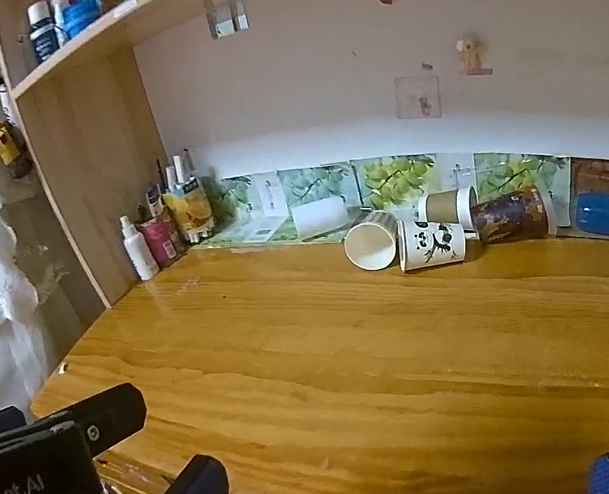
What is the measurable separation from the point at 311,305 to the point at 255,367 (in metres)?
0.124

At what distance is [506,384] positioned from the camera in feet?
1.250

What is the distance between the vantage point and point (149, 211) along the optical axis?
0.846 m

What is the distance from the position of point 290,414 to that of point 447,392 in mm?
169

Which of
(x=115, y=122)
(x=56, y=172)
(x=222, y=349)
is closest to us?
(x=222, y=349)

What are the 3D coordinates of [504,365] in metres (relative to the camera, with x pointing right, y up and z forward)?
(0.206, -0.121, 0.403)

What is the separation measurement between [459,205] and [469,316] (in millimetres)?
203

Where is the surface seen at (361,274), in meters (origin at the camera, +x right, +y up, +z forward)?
(0.083, -0.040, 0.628)

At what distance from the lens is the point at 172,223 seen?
2.864ft

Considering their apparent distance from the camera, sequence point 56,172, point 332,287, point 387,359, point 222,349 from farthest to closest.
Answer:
point 56,172 > point 332,287 > point 222,349 > point 387,359

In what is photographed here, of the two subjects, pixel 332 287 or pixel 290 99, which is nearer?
pixel 332 287

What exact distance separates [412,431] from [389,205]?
481mm

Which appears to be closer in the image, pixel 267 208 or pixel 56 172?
pixel 56 172

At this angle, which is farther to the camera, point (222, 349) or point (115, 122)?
point (115, 122)

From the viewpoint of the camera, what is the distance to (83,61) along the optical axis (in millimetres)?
706

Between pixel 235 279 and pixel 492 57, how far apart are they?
0.537m

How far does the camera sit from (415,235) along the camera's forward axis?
56.7 centimetres

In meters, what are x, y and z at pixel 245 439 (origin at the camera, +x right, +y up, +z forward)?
(-0.069, -0.198, 0.425)

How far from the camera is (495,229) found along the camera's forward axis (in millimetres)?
574

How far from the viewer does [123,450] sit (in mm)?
466

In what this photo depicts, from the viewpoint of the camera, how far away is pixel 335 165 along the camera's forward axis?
78.4 centimetres

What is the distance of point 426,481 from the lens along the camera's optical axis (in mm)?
321

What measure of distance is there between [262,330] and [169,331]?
0.174m
